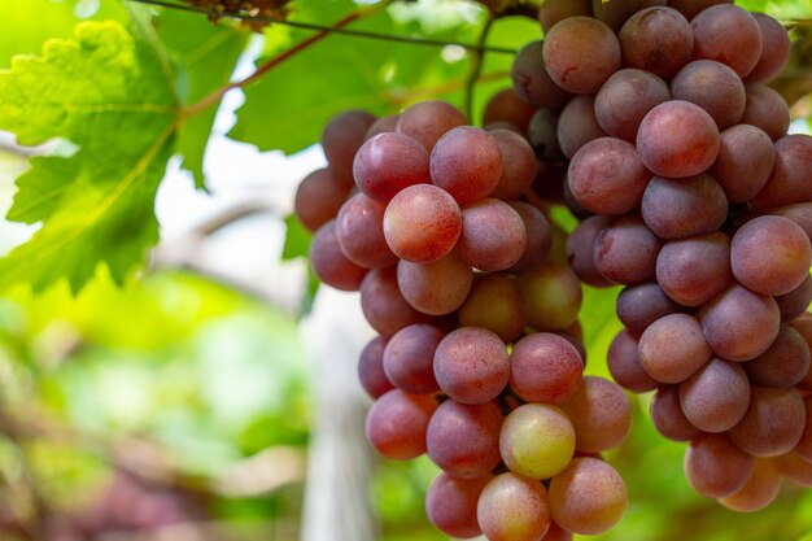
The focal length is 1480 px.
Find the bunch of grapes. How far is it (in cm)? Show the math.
Pixel: (467, 321)
Edge pixels: (385, 118), (557, 539)
Size in the image = √((557 - 385)² + (539 - 118)²) = 455 px
Actual size ≈ 11.8 cm
Depth = focal length × actual size / size in the image = 1480 × 11.8 / 455 = 38.4 cm
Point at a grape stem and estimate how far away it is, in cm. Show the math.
Pixel: (476, 68)
Edge pixels: (468, 121), (489, 14)
Size in the image = √((489 - 468)² + (121 - 14)²) = 109 px
Actual size ≈ 3.4 cm
Depth = focal length × actual size / size in the image = 1480 × 3.4 / 109 = 46.2 cm
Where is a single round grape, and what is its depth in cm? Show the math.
Pixel: (684, 206)
Edge pixels: (641, 209), (727, 204)
Size in the image = √((727 - 641)² + (209 - 204)²) = 86 px
Actual size ≈ 2.2 cm
Depth = focal length × actual size / size in the image = 1480 × 2.2 / 86 = 37.9 cm
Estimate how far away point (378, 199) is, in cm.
38.5
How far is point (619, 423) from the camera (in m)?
0.391
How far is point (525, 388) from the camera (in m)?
0.381
